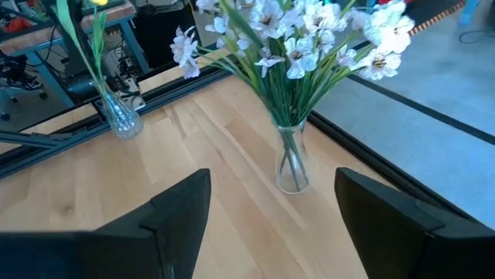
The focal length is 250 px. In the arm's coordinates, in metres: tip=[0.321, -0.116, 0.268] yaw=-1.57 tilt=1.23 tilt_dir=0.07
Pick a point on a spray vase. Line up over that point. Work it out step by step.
Spray vase: pixel (291, 158)
Going straight down, the gripper lands: below the picture
Offset right in the picture ~ 0.022 m
Offset up in the picture ~ 0.192 m
Picture right, in the arm's axes = (cos(yaw), sin(yaw)) = (cos(-1.57), sin(-1.57)) = (0.001, -1.000)
Picture up, in the arm's axes = (-sin(yaw), cos(yaw)) = (1.000, 0.001)
Move = offset right * picture right + offset up * picture up = 0.022 * (0.001, -1.000) + 0.192 * (1.000, 0.001) = (0.192, -0.022) m
Goal = tip + move = (0.321, -0.116) + (0.192, -0.022) = (0.513, -0.138) m
Distance to move = sqrt(0.192**2 + (-0.022)**2) = 0.193 m
Lined up already (within 0.02 m)? 0.193 >= 0.02, so no
